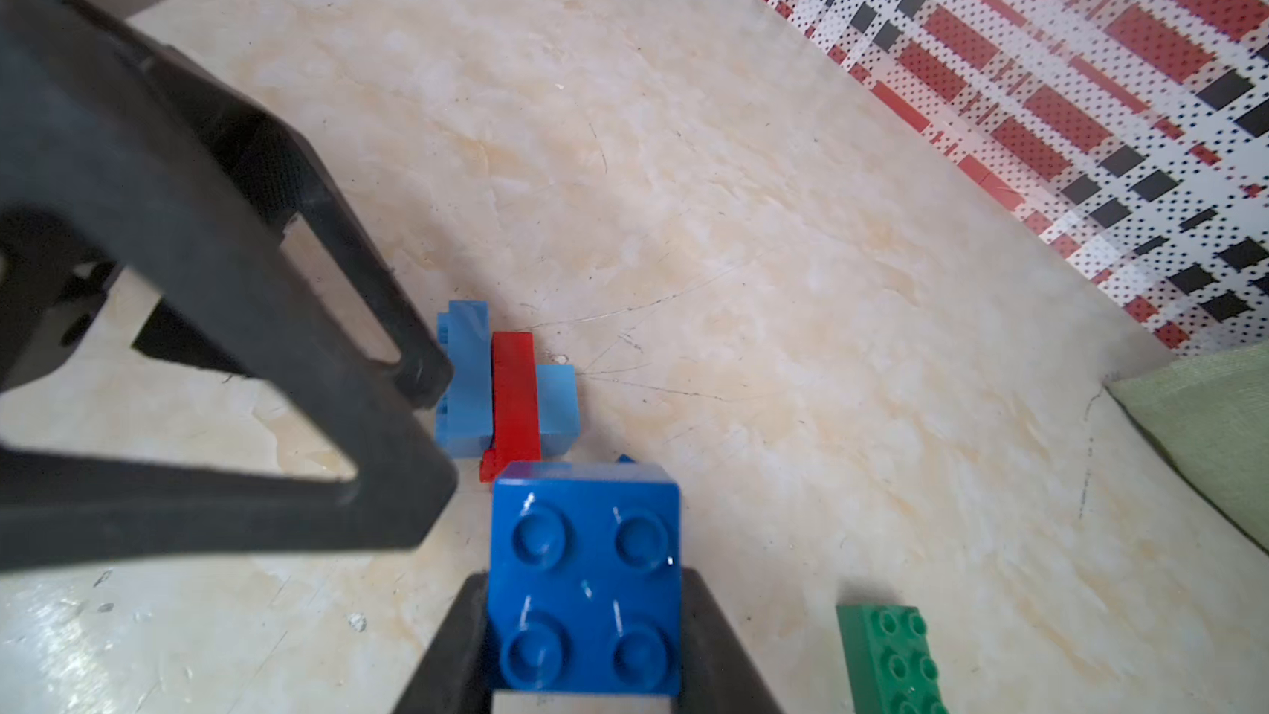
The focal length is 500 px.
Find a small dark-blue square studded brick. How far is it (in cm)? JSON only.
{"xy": [584, 553], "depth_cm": 8.0}
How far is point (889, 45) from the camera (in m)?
0.512
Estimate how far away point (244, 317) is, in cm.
6.5
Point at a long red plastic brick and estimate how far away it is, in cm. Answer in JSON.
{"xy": [515, 364], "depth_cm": 23.2}
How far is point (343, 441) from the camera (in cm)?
7.7
